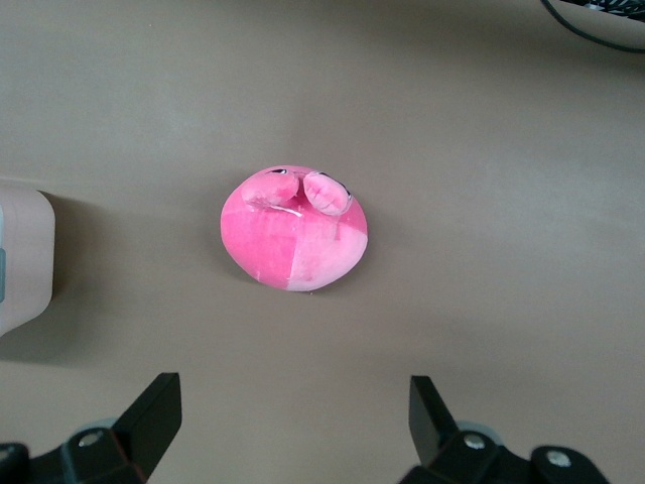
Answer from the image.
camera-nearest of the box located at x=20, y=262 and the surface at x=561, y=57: the box located at x=20, y=262
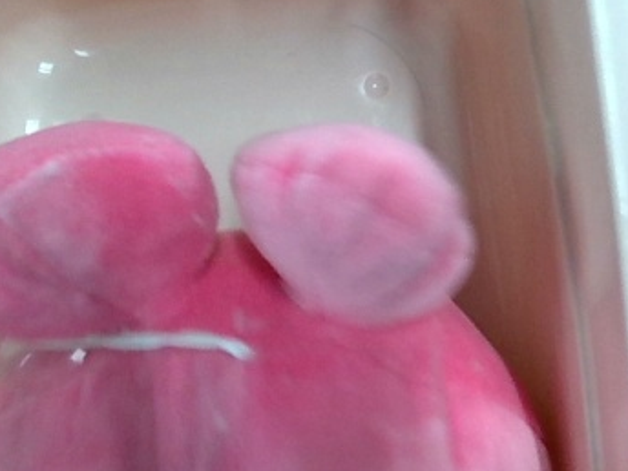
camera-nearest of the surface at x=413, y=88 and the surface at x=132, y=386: the surface at x=132, y=386
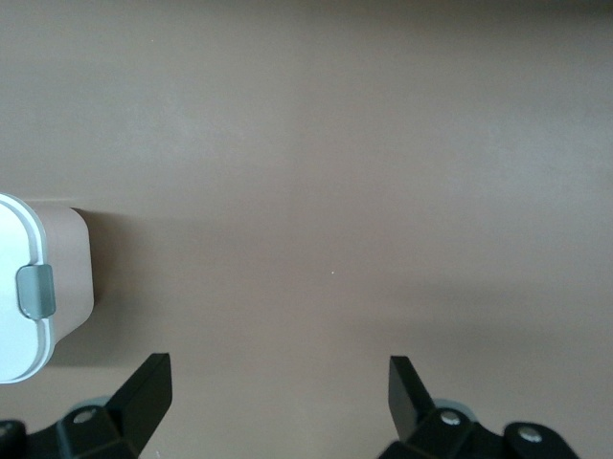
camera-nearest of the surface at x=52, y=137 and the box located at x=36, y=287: the box located at x=36, y=287
